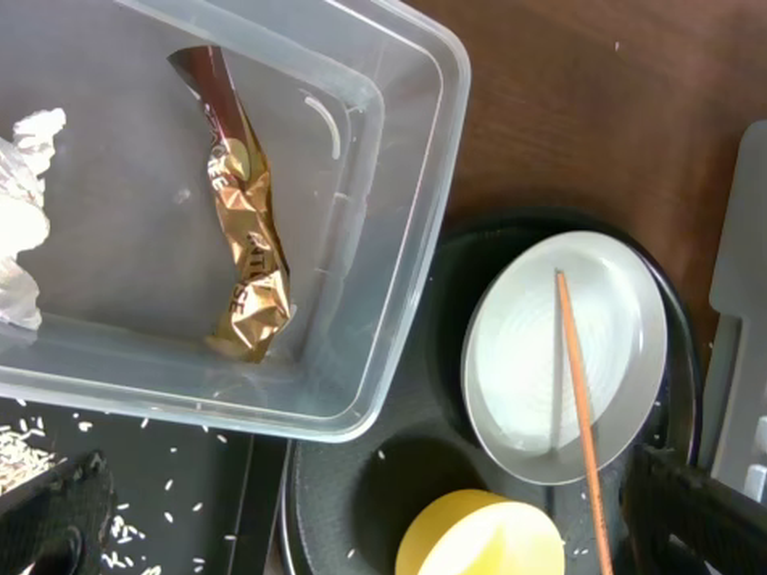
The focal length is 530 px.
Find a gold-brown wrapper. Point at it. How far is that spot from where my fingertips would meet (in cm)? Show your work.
Where the fingertips would meet: pixel (365, 476), depth ≈ 9.5 cm
Gold-brown wrapper: pixel (258, 314), depth ≈ 27.7 cm
Ahead = object depth − fingertip depth = 27.7 − 9.5 = 18.2 cm
Right of the fingertips ≈ -5.9 cm
Down from the fingertips ≈ -2.1 cm
Straight-line distance = √(ahead² + right² + down²) = √(18.2² + (-5.9)² + (-2.1)²) = 19.2 cm
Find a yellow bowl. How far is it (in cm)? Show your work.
Pixel: (484, 538)
Edges: (405, 534), (558, 534)
Apparent span = 558 − 405 = 153 px
Physical span ≈ 10.4 cm
Depth = focal length × physical span / apparent span = 530 × 10.4 / 153 = 36.0 cm
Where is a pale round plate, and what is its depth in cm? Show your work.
Pixel: (519, 393)
Edges: (527, 478), (601, 235)
Apparent span = √((601 − 527)² + (478 − 235)²) = 254 px
Physical span ≈ 18.6 cm
Depth = focal length × physical span / apparent span = 530 × 18.6 / 254 = 38.8 cm
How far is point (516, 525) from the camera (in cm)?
36.5
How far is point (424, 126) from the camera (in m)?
0.24
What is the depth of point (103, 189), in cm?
27.1
